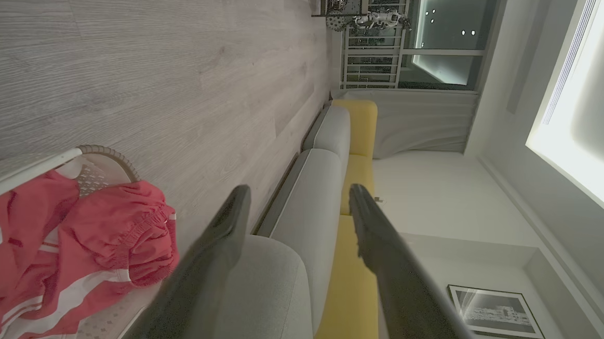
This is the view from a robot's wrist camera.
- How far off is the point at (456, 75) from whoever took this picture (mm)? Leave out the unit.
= 3605
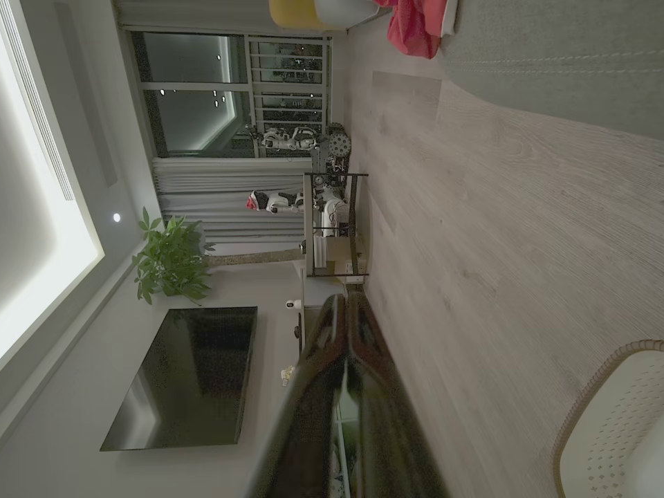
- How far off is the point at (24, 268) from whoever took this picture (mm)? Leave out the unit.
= 2819
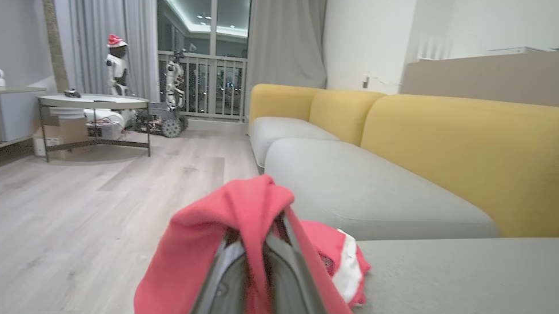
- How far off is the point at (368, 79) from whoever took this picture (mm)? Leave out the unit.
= 2577
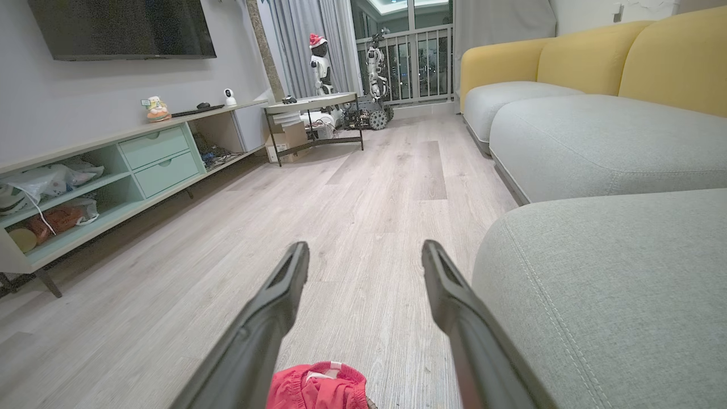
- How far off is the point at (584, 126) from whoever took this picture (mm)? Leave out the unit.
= 856
